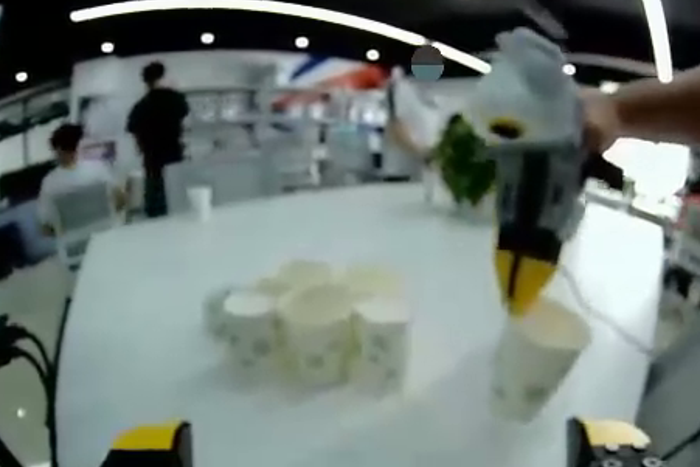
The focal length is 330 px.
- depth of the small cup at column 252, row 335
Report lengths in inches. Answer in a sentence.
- The small cup at column 252, row 335 appears at a camera distance of 11.5 inches.
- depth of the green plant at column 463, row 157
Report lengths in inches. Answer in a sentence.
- The green plant at column 463, row 157 appears at a camera distance of 34.2 inches.
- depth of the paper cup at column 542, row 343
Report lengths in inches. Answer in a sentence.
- The paper cup at column 542, row 343 appears at a camera distance of 7.8 inches.
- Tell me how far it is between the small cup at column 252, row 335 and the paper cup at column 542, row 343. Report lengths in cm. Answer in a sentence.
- The vector from the small cup at column 252, row 335 to the paper cup at column 542, row 343 has a length of 24.4 centimeters.
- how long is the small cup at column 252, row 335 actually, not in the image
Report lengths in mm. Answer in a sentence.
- The overall length of the small cup at column 252, row 335 works out to 83 millimeters.
